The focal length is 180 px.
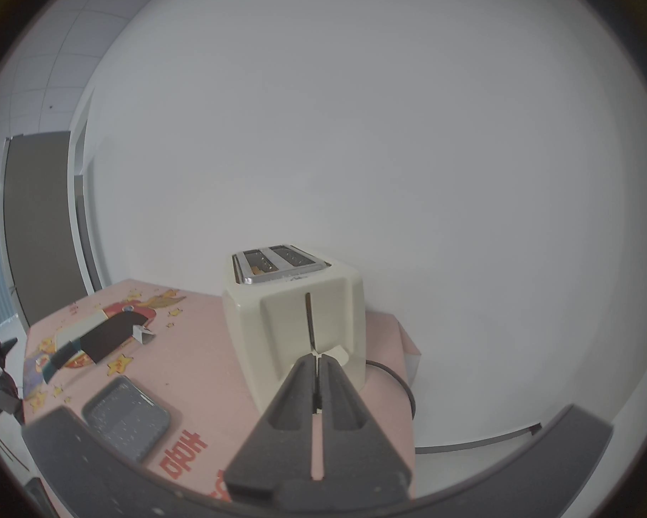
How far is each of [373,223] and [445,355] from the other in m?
0.357

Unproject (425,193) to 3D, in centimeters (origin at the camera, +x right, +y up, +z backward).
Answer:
(18.2, 11.7, -29.4)

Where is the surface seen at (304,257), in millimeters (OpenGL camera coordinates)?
(-23, 2, -223)

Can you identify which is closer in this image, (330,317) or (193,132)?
(330,317)

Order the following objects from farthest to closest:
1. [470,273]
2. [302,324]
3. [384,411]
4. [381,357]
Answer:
[470,273] > [381,357] > [384,411] > [302,324]

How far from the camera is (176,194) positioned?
0.411 metres

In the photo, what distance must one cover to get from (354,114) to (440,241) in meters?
0.278

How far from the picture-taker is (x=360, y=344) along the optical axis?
0.178 metres

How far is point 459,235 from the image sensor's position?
297 millimetres

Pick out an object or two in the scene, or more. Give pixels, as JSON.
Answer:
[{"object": "lever", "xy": [338, 355]}]

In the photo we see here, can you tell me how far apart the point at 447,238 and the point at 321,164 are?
0.269 meters

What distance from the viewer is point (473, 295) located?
31.3 cm

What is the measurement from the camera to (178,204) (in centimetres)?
41.7

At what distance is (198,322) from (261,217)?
0.885ft

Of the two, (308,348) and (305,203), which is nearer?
(308,348)

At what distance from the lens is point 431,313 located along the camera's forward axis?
348 mm

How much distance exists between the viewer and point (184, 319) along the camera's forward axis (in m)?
0.348

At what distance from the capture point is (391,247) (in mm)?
337
